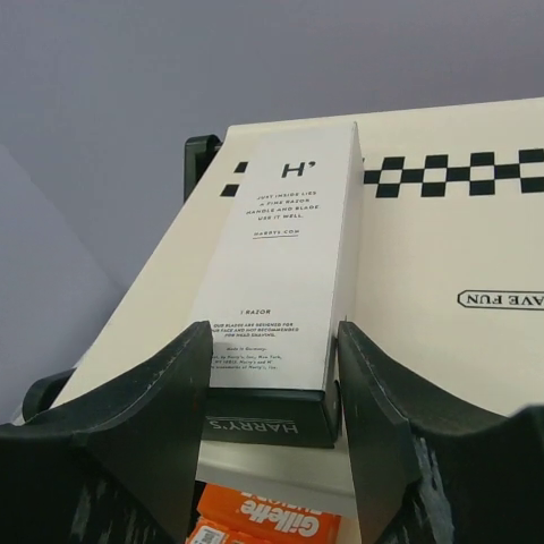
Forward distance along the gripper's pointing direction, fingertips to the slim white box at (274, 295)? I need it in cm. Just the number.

1.9

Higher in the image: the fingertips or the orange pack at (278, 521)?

The fingertips.

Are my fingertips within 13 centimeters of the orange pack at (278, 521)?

No.

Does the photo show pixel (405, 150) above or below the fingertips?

Above.

